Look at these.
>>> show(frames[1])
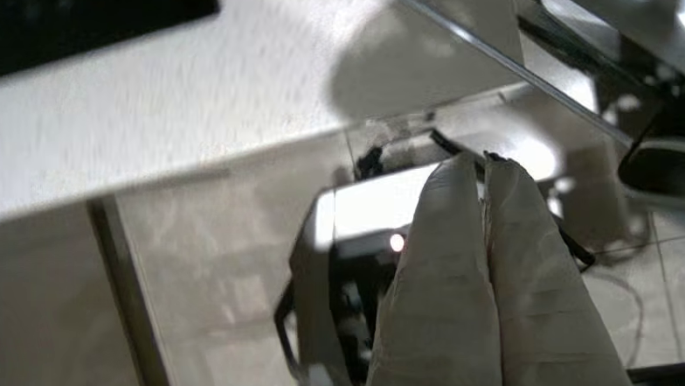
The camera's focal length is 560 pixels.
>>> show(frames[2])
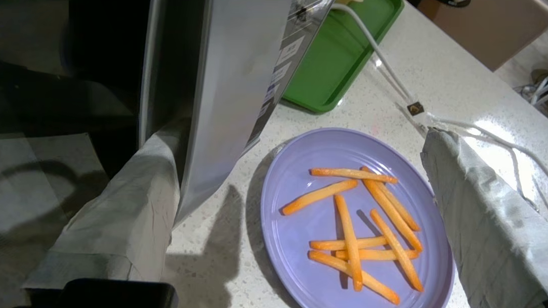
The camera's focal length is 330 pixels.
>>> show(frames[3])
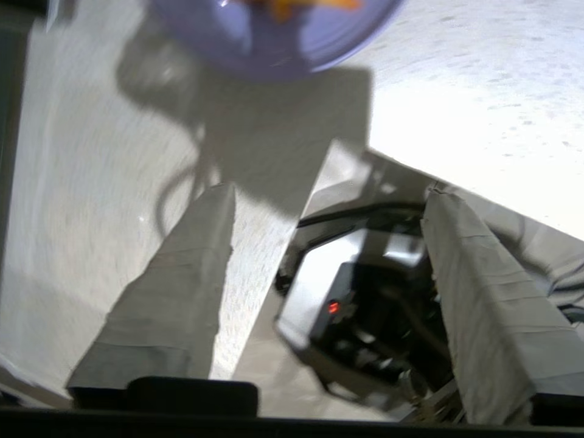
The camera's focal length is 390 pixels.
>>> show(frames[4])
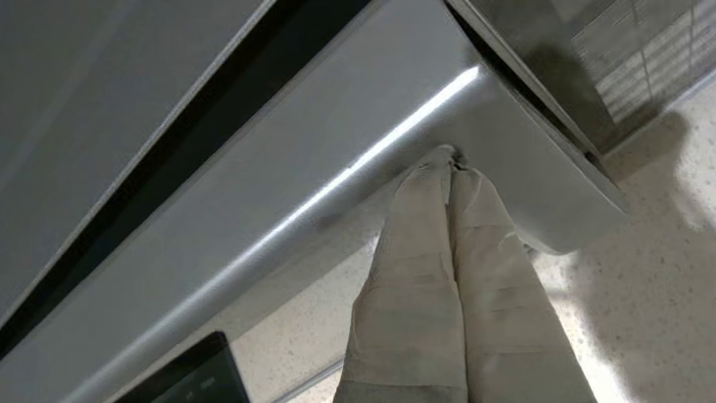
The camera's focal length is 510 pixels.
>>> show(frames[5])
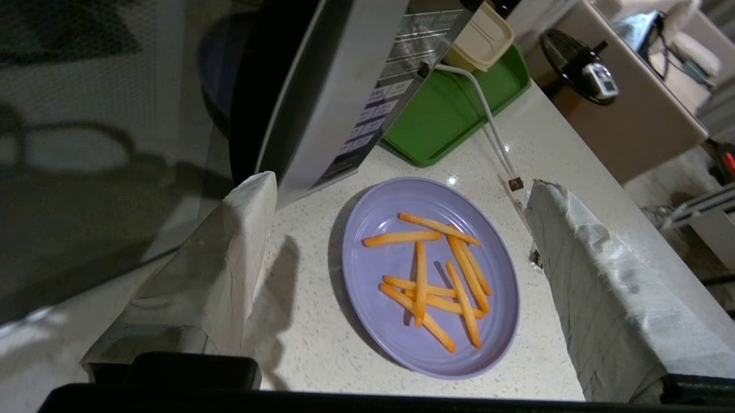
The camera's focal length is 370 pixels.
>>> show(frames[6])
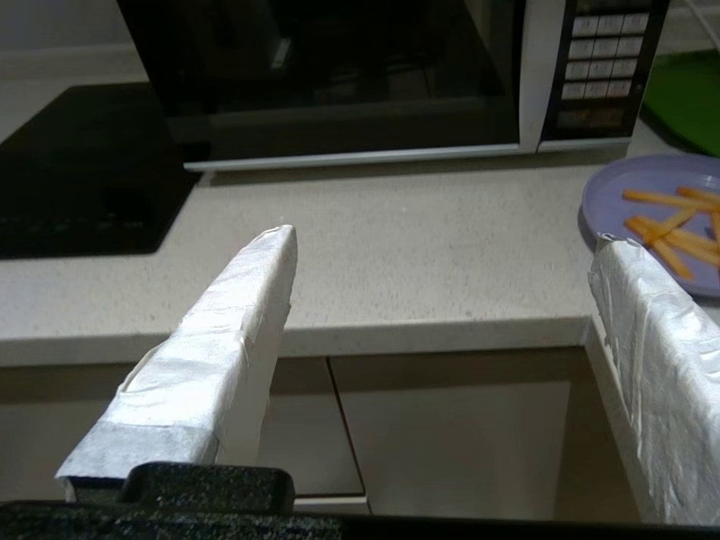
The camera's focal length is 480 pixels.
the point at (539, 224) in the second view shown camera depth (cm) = 8
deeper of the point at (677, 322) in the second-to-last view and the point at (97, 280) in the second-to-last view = point at (97, 280) in the second-to-last view
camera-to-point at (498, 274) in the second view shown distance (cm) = 8
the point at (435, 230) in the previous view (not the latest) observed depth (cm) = 39
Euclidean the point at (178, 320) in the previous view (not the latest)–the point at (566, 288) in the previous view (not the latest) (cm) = 9
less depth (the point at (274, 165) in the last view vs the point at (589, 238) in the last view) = point at (589, 238) in the last view
